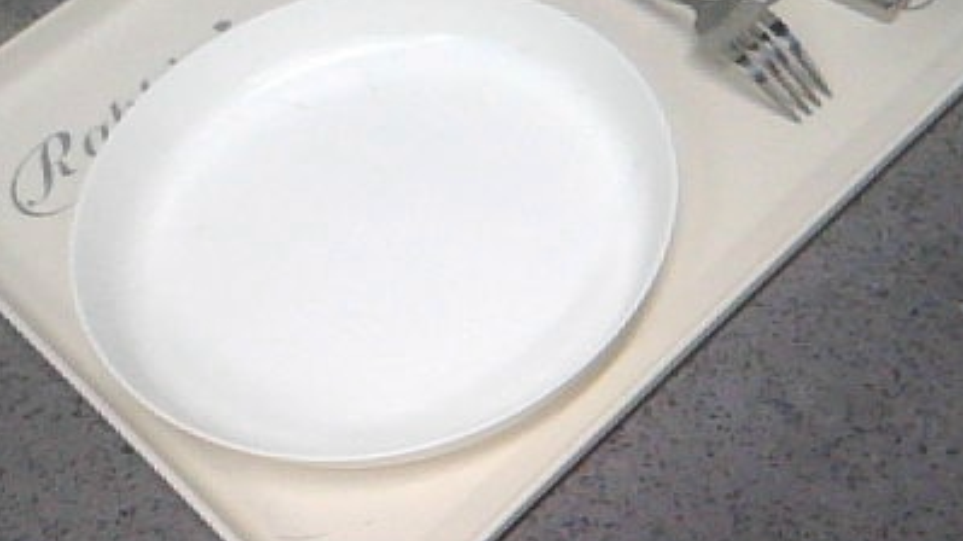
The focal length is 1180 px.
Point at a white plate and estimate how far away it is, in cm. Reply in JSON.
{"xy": [384, 213], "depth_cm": 37.4}
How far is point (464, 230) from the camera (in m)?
0.367
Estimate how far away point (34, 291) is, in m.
0.377
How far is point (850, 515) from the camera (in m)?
0.310
